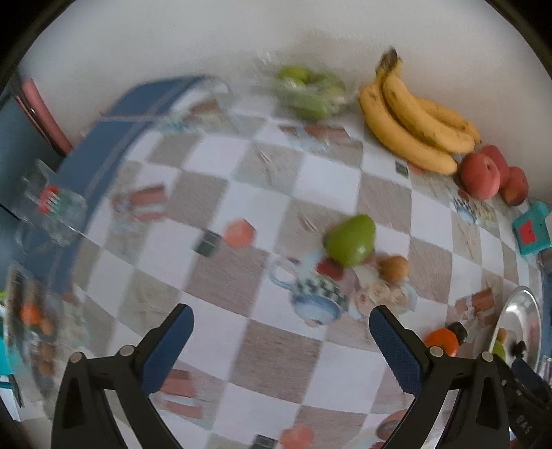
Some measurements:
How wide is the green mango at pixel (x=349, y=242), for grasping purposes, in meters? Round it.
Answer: 0.03 m
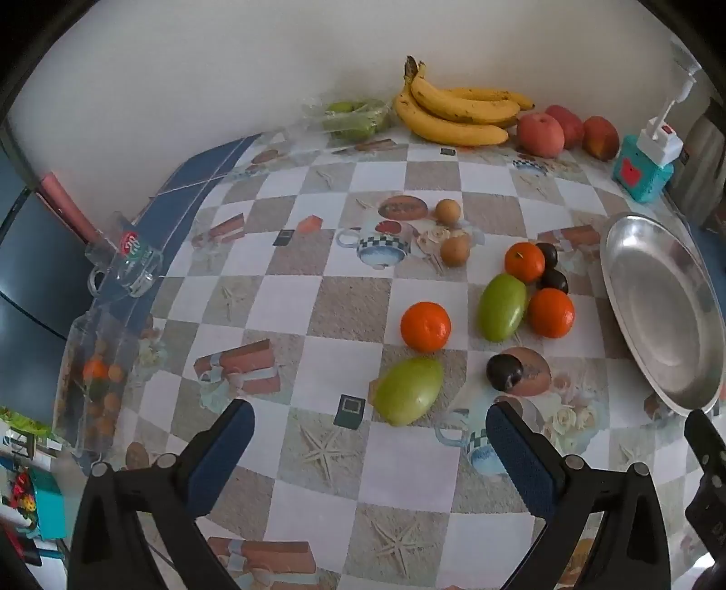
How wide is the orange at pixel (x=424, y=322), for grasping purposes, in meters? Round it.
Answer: 0.04 m
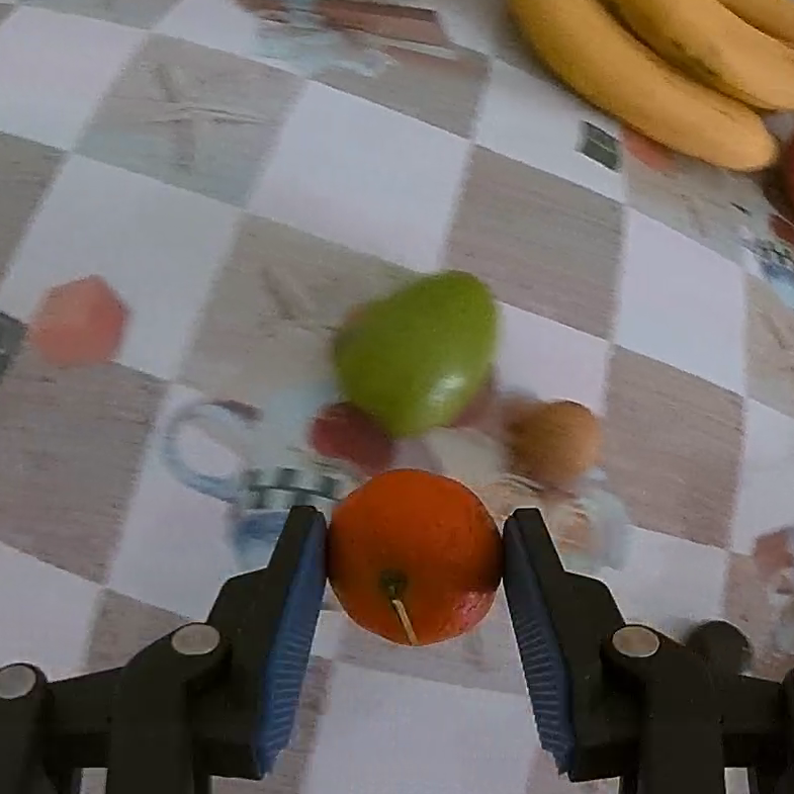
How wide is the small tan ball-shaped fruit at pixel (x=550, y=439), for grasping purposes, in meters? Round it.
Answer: 0.03 m
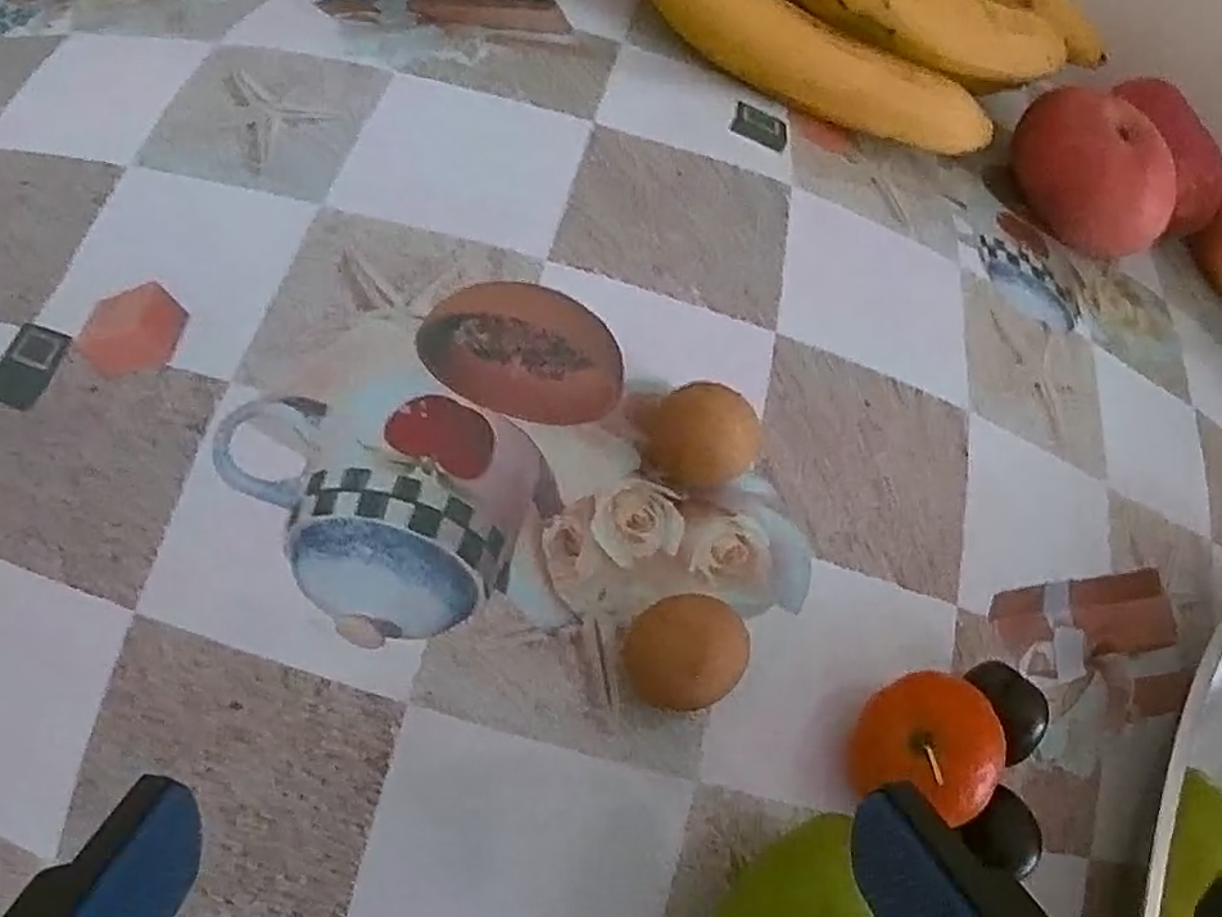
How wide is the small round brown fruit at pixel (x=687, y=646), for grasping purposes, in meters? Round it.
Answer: 0.03 m
